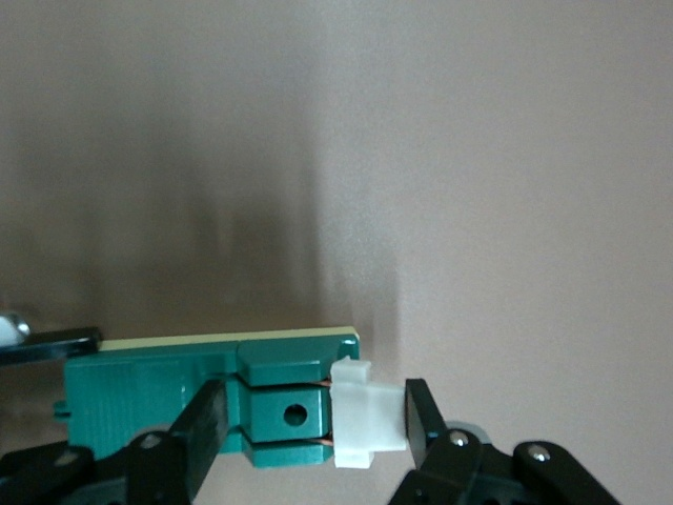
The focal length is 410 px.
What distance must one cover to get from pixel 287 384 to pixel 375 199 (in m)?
0.094

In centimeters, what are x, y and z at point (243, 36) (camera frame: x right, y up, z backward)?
(-4.4, 10.0, -18.5)

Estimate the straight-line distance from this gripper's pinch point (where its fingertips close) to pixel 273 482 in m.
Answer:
0.066

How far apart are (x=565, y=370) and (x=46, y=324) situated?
0.836ft

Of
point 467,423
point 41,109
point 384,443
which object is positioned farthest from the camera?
point 467,423

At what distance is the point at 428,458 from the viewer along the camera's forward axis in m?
0.102

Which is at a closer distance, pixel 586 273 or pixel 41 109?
pixel 41 109

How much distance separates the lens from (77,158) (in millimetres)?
179

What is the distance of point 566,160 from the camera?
0.681 feet

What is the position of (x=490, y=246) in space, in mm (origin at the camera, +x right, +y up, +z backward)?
(76, 4, -205)

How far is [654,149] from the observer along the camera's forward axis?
0.213 m

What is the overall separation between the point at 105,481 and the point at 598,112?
0.843ft

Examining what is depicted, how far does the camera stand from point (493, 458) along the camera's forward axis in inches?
4.32

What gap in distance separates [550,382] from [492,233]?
0.086 metres

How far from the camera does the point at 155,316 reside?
0.613 ft

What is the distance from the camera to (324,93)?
0.191 metres

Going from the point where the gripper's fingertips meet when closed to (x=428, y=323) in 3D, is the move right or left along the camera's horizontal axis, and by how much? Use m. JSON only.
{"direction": "right", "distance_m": 0.055}

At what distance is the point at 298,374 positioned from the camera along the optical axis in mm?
153

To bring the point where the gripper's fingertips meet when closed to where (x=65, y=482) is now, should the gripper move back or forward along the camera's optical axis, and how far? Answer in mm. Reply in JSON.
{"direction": "back", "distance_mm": 69}

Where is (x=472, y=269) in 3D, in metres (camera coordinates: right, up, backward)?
(0.067, -0.008, -0.205)

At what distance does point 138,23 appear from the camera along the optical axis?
0.179m

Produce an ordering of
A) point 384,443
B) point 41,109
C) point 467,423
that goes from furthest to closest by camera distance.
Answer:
point 467,423 > point 41,109 > point 384,443

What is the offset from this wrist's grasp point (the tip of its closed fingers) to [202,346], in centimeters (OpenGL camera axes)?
(-4.7, 2.1, -0.8)

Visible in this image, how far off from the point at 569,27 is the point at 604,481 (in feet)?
0.790

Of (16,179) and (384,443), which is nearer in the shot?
(384,443)

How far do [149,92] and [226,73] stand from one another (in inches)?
1.39

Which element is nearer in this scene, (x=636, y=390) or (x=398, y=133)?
(x=398, y=133)
